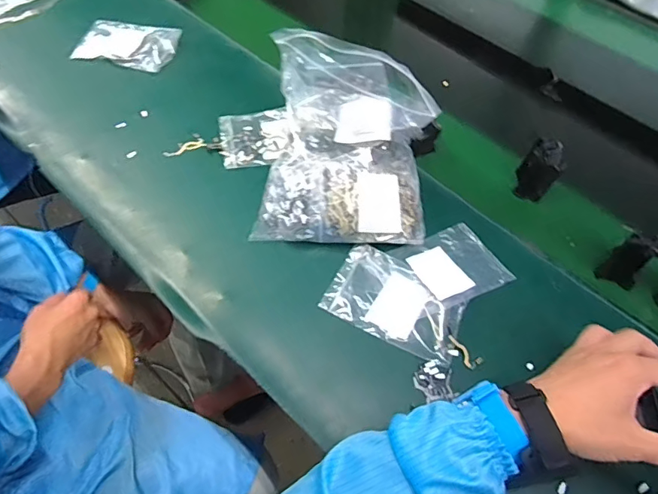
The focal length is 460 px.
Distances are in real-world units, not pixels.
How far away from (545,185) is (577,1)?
1.876 feet

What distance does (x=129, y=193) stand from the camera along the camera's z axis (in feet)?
1.92

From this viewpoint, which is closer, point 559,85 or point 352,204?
point 352,204

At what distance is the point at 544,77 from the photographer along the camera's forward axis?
2.527ft

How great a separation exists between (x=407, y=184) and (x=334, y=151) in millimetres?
114

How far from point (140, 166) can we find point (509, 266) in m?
0.48

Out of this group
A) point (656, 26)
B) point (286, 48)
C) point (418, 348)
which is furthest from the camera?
point (656, 26)

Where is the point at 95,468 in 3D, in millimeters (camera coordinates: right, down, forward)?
(-303, 288, 604)

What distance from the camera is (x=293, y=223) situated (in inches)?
21.19

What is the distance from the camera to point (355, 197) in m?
0.53

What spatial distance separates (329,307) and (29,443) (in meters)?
0.37

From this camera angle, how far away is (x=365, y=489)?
35.8cm

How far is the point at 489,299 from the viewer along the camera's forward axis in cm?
51.1

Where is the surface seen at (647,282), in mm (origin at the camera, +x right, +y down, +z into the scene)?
(388, 43, 551)

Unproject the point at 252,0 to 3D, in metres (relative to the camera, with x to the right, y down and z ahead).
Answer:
(-0.140, -0.453, 0.847)

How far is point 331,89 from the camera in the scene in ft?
1.78

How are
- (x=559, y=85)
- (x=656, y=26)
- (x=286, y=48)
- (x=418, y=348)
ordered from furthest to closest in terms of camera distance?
(x=656, y=26), (x=559, y=85), (x=286, y=48), (x=418, y=348)

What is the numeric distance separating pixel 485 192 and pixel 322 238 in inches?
10.05

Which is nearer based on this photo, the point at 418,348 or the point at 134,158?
the point at 418,348

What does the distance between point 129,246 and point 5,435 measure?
0.774ft

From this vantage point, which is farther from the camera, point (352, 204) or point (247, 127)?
point (247, 127)

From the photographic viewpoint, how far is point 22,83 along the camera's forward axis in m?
0.69

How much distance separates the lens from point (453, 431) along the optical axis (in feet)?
1.17
